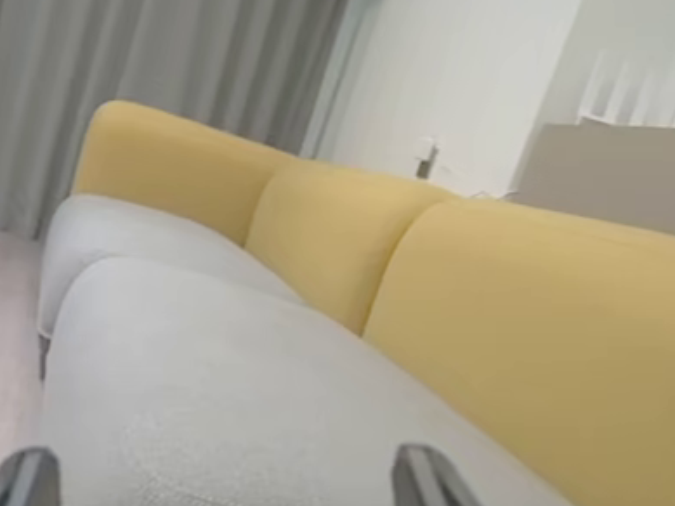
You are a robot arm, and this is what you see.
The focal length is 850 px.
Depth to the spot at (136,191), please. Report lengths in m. 2.85 m
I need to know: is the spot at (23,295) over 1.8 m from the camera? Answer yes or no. yes
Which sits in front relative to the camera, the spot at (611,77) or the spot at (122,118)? the spot at (611,77)
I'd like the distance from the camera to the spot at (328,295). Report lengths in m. 1.99 m
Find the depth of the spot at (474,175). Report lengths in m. 2.26 m
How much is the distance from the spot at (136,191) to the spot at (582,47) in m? 1.45 m
